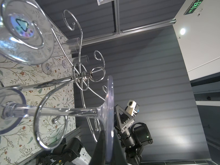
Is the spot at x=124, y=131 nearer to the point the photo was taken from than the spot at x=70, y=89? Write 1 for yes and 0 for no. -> 1
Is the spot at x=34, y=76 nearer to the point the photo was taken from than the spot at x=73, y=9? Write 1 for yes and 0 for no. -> 1
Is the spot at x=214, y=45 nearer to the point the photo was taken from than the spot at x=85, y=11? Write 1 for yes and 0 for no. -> 0
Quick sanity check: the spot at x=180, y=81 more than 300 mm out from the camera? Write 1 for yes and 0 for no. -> 1
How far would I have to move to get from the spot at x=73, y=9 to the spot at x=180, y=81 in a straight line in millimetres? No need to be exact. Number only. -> 918
